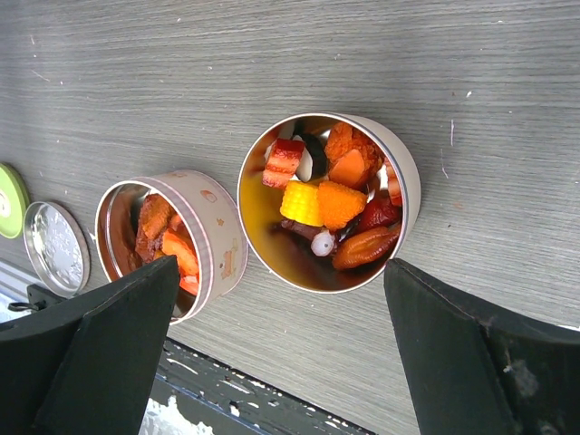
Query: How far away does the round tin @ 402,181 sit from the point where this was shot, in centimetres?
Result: 19.3 centimetres
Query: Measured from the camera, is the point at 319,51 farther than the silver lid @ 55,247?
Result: nope
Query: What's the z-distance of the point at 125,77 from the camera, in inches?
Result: 14.3 inches
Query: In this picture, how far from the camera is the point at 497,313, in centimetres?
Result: 8.6 centimetres
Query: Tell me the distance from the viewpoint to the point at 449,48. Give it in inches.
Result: 8.8 inches
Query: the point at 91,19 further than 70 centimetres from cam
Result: nope
